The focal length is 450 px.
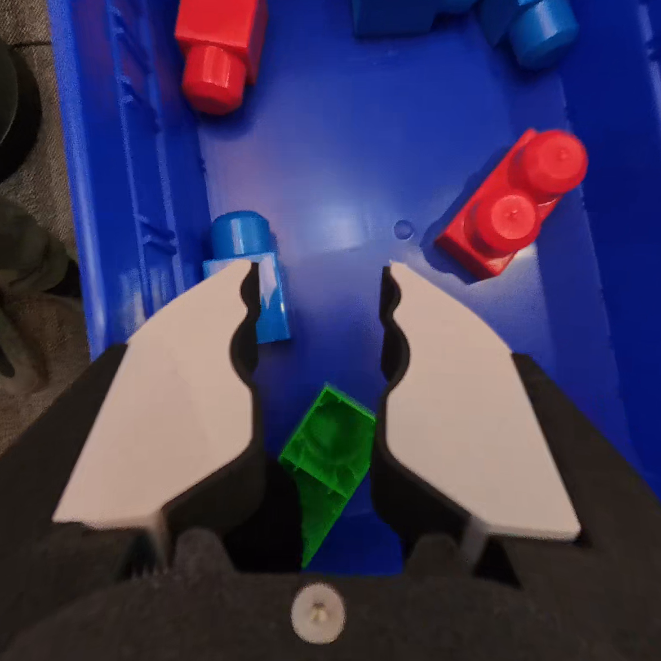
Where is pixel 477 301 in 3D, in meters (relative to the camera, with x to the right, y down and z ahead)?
(0.071, -0.016, 0.221)

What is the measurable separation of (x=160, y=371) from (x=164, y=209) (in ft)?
0.328

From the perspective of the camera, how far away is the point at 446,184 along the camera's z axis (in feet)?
0.719

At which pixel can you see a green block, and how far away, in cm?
(328,451), 20.6 cm

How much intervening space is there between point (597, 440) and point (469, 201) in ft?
0.480

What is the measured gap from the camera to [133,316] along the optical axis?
13.1 cm

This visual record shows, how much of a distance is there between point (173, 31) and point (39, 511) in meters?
0.210

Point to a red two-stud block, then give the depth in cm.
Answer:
[506, 210], 18.1 cm

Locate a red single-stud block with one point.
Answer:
(217, 23)

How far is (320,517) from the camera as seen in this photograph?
0.616 feet

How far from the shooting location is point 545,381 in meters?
0.088

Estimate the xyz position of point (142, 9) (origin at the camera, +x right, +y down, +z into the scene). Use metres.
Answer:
(-0.072, -0.124, 0.164)

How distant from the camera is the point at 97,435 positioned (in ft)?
0.243

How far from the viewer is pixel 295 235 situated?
0.712 ft

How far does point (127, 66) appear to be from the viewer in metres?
0.145

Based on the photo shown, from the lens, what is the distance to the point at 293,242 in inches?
8.54

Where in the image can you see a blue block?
[271,310]
